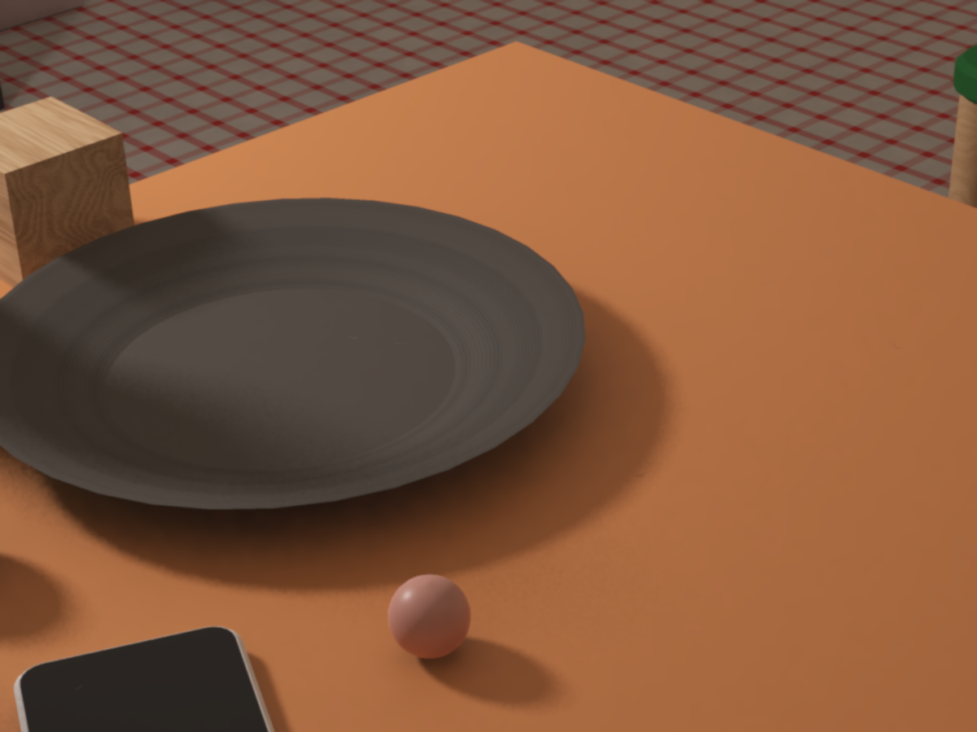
In this image, the depth of the plate located at 281,353 is roughly 76.2 cm.
The z-distance from the camera to the block located at 57,185 is 80.8 cm.
The camera's distance to the spot at 223,478 comes out to 67.9 cm.
From the camera's viewpoint, the closer of the ball located at 429,616 and the spot at 342,237 is the ball located at 429,616.
The depth of the spot at 436,494 is 68.2 cm.
The estimated depth of the spot at 463,56 from the camera is 279.0 cm.
The camera's distance to the spot at 331,141 comes out to 94.9 cm.
The distance from the camera to the spot at 598,19 exceeds that to the spot at 502,434 by 223.1 cm.
